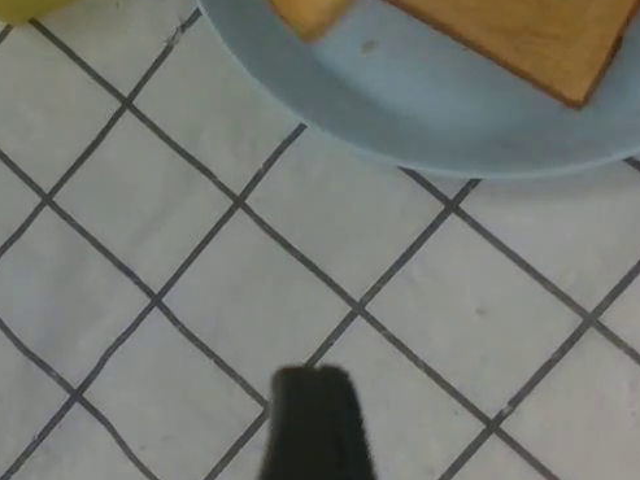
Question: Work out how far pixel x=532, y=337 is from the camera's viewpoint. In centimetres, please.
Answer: 34.4 cm

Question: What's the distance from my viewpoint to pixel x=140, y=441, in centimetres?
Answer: 36.0 cm

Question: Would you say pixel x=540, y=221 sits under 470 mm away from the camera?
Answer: yes

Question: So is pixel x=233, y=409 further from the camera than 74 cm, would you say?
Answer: no

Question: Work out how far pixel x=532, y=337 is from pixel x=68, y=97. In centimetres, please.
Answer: 15.7 cm

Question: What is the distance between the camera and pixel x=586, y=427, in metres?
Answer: 0.341 m

